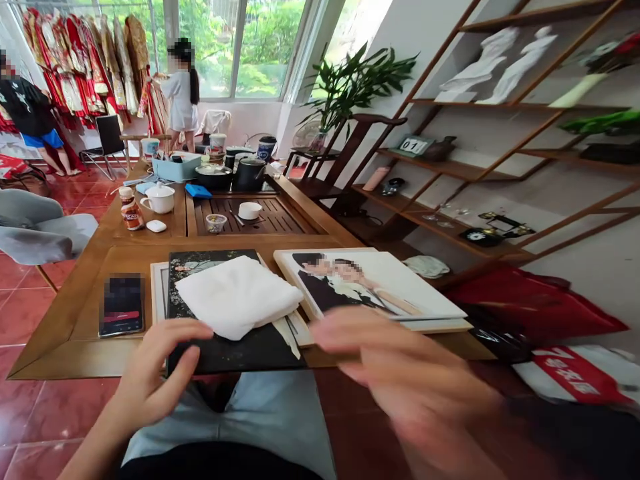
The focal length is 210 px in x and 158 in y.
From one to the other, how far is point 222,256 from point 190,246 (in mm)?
133

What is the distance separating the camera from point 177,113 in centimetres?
200.0

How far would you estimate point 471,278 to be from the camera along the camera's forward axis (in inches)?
77.31

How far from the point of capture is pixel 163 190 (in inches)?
21.74

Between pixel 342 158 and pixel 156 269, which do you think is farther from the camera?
pixel 342 158

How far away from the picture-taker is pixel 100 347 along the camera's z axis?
0.227 metres

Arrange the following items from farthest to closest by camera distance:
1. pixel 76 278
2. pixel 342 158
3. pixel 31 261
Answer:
pixel 342 158 → pixel 31 261 → pixel 76 278

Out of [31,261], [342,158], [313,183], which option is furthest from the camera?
[313,183]

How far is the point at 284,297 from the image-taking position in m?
0.352

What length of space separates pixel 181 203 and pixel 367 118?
153.8 cm

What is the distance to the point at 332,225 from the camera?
863 mm

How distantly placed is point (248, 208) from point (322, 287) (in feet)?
1.491

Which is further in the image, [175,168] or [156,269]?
[175,168]

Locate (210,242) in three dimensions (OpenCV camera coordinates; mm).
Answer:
(-272, 7, 552)

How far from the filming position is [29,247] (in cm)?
42.1

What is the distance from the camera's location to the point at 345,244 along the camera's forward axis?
0.747m

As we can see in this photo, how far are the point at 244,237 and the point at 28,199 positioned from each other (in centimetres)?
113.9

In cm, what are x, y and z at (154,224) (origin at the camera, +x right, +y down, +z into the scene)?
(-43.3, -6.5, 49.9)

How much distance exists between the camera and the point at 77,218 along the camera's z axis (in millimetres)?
738

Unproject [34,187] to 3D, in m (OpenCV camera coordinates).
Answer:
(-2.538, -0.739, 1.088)

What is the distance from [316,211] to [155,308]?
743mm

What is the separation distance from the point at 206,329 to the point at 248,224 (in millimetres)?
613

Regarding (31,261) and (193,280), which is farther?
(31,261)
